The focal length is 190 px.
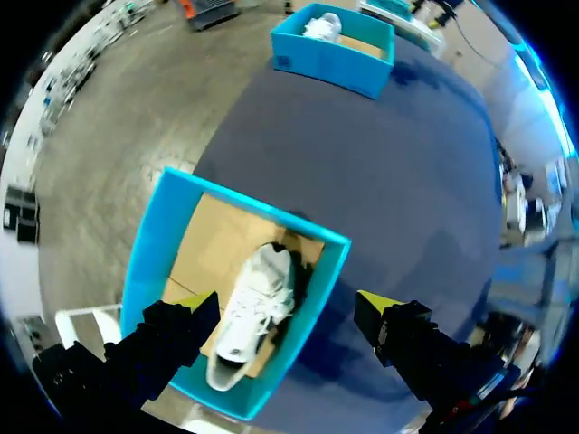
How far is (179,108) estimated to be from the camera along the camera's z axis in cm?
130.0

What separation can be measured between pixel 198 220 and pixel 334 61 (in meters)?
0.49

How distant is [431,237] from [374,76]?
0.42 meters

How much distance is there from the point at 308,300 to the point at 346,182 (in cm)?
25.0

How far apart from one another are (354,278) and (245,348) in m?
0.25

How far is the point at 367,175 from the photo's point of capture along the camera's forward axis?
0.39 metres

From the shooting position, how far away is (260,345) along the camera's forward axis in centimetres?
27.2

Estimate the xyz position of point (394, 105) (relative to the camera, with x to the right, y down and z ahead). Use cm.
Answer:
(30.7, -33.4, 41.2)

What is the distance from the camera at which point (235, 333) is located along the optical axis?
254 mm

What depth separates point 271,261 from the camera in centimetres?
30.4

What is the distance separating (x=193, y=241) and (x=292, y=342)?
0.28 m

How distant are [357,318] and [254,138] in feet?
1.34

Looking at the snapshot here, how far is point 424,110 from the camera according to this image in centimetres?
41.1

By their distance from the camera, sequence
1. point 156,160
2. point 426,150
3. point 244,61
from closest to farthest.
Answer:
1. point 426,150
2. point 156,160
3. point 244,61

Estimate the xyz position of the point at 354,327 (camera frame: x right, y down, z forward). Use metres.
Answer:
(0.143, 0.230, 0.350)

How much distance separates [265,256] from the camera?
30.8cm

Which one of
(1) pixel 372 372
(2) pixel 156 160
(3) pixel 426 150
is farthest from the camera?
(2) pixel 156 160

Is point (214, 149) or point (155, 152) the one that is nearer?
point (214, 149)

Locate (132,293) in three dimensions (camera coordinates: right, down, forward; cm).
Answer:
(-28.1, 13.0, 24.3)

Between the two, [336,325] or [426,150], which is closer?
[336,325]

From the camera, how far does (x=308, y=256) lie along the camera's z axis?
0.37m

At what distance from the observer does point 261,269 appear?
29.9 cm

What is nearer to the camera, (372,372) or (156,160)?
(372,372)
